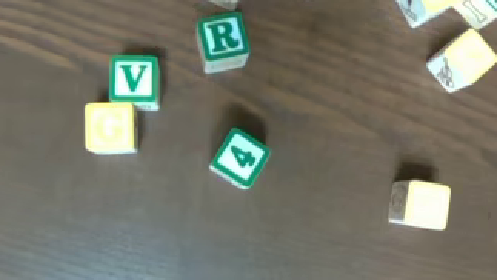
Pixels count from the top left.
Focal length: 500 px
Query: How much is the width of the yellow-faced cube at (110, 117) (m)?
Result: I'd estimate 0.031 m.
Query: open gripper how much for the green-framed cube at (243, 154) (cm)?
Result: Roughly 2.9 cm.
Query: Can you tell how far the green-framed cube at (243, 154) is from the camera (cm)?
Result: 32.8 cm, roughly.
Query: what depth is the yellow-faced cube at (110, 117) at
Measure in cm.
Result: The yellow-faced cube at (110, 117) sits about 32.0 cm away.
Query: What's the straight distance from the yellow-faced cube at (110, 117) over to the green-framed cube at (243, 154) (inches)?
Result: 3.5 in or so.
